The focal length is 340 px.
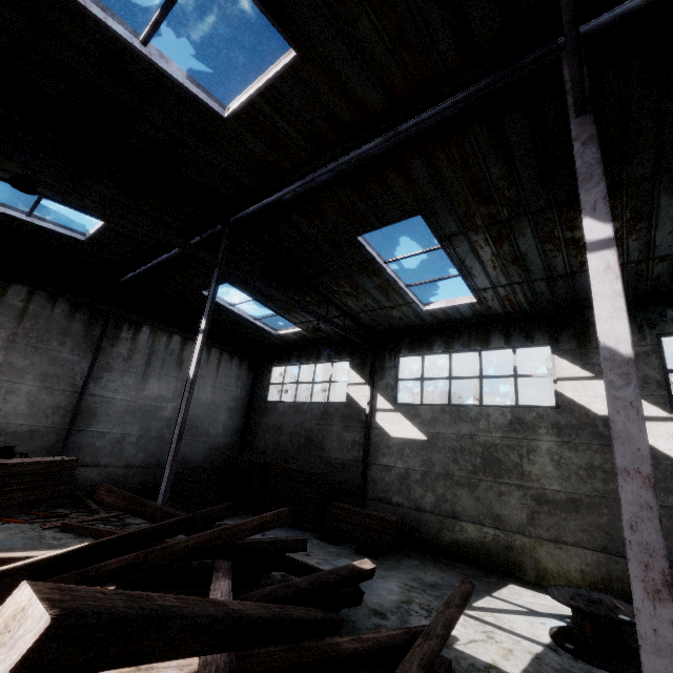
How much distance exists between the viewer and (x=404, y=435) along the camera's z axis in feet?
42.2

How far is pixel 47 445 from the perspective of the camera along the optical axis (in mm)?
12156

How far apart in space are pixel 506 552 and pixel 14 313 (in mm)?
17879

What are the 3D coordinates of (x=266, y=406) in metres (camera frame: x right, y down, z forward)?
(-3.80, 3.80, 18.27)

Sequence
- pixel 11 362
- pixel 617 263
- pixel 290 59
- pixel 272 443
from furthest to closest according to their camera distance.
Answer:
pixel 272 443 > pixel 11 362 > pixel 290 59 > pixel 617 263

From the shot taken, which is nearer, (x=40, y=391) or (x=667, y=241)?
(x=667, y=241)

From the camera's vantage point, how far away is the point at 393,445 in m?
13.0

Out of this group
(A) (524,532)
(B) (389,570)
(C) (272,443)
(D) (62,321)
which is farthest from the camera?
(C) (272,443)

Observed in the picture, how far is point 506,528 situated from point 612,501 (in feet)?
9.35

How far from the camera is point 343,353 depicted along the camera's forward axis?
1603 centimetres

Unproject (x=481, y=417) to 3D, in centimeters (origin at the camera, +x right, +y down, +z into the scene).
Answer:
(489, 275, 1138)

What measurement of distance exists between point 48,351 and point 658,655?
1652 cm

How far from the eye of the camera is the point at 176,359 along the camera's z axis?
16.1m

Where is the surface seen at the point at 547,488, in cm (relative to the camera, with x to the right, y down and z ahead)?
(607, 437, 969)

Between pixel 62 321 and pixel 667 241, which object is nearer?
pixel 667 241

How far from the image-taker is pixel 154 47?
5.24 metres

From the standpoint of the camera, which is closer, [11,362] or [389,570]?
[389,570]

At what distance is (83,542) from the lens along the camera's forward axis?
28.0ft

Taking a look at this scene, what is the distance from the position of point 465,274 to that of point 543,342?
3634 millimetres

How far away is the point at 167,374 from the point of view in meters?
15.7

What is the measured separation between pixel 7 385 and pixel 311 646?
13493 mm

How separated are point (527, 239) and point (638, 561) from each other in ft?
23.9

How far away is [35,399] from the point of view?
12.0 m
